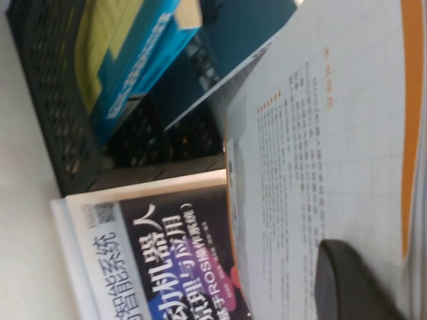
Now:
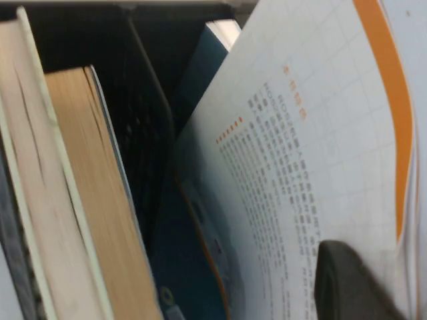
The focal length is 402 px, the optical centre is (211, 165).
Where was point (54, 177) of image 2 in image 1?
out of view
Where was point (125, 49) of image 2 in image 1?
out of view
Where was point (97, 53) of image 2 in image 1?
out of view
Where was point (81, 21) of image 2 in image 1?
out of view
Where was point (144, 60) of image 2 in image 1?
out of view
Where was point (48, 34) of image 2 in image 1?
out of view
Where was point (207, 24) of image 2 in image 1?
out of view
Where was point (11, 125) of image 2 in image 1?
out of view
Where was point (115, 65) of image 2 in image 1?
out of view
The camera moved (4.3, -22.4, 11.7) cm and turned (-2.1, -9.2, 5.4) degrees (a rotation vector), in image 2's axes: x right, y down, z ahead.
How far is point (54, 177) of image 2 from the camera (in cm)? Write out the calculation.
Match in image 1: out of view, so can't triangulate
Depth: about 16.6 cm
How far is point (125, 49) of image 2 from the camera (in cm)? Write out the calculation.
Match in image 1: out of view, so can't triangulate
Depth: about 23.8 cm
